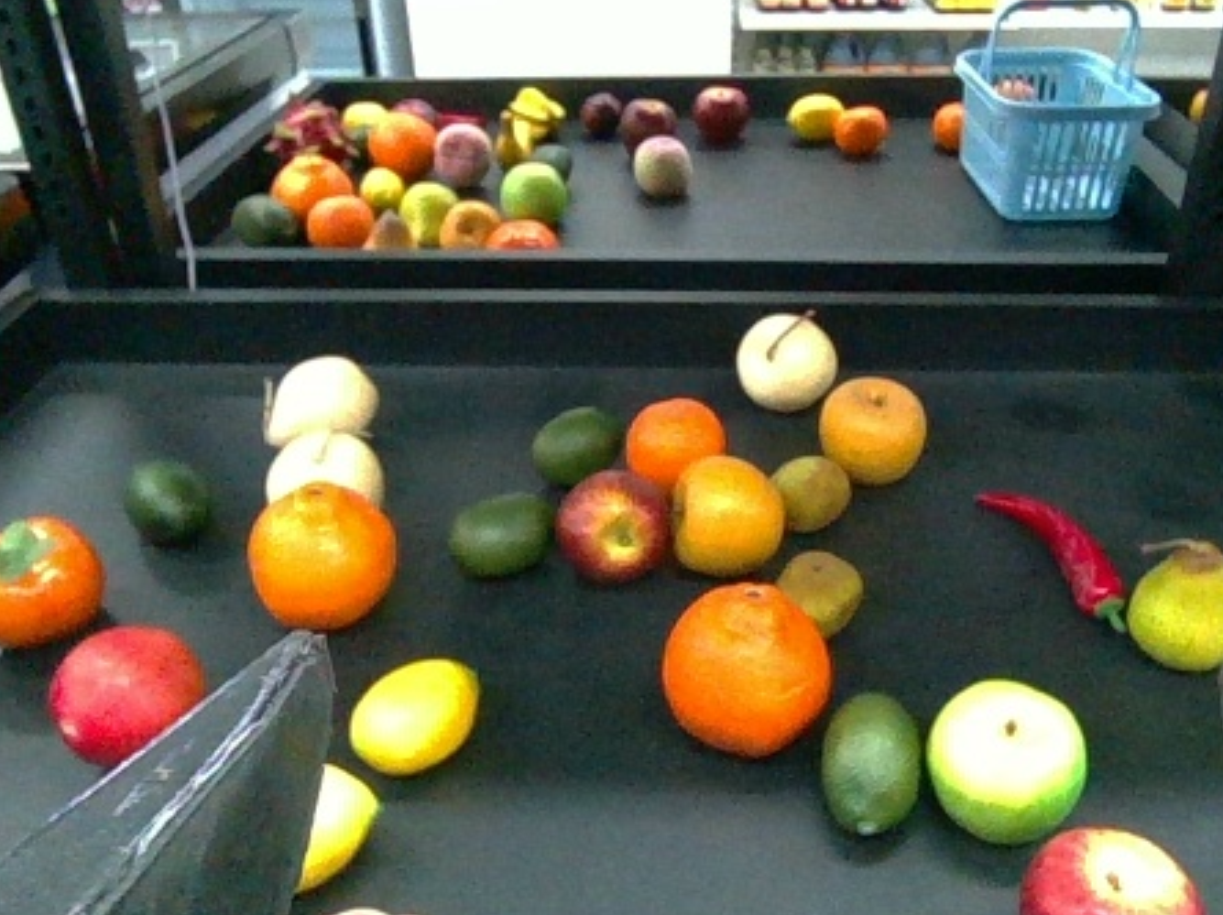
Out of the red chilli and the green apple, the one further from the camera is the red chilli.
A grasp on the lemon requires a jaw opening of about 7.8 cm.
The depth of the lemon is 62.0 cm.
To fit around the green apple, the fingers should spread 8.3 cm.
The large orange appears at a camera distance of 61.6 cm.
